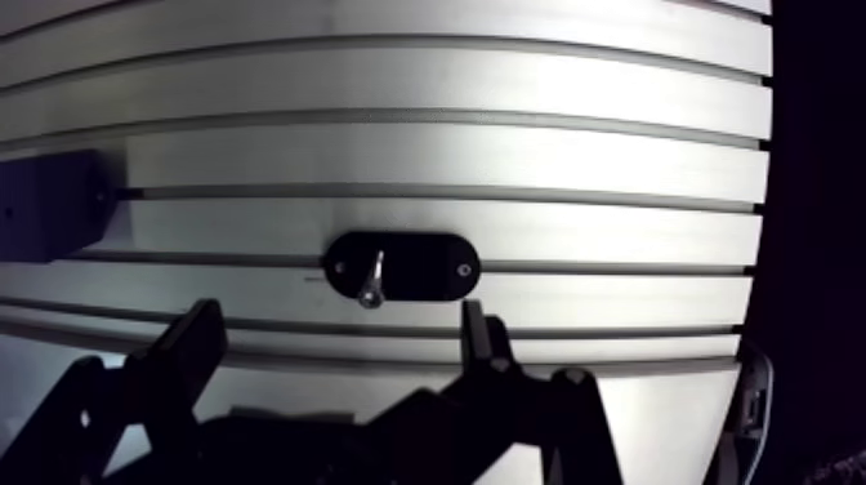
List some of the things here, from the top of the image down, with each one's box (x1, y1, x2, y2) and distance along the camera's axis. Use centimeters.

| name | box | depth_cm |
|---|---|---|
| dark blue block | [0, 151, 116, 262] | 27.5 |
| black oval plate | [322, 232, 481, 302] | 31.9 |

